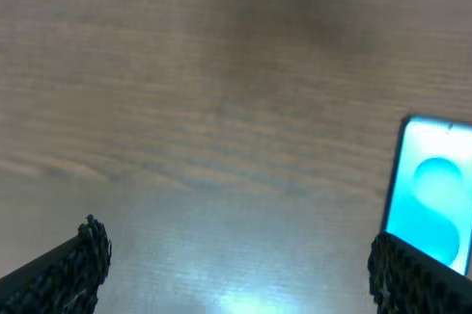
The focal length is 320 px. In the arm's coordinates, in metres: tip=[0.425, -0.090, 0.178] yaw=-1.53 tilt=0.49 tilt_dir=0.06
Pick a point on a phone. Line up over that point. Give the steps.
Phone: pixel (439, 174)
Going straight down, the gripper lands at: (239, 186)
Offset right in the picture ≈ 0.173 m
Offset up in the picture ≈ 0.014 m
Picture right, in the arm's axes = (cos(yaw), sin(yaw)) = (cos(-1.53), sin(-1.53)) = (0.041, -0.999)
Picture up, in the arm's axes = (-sin(yaw), cos(yaw)) = (0.999, 0.041)
Move = offset right × picture right + offset up × picture up = 0.173 × (0.041, -0.999) + 0.014 × (0.999, 0.041) = (0.021, -0.172) m
New position = tip + move = (0.425, -0.090) + (0.021, -0.172) = (0.446, -0.262) m
Length of the move = √(0.021² + (-0.172)²) = 0.173 m
Lined up before the move (within 0.02 m)? 0.173 ≥ 0.02, so no
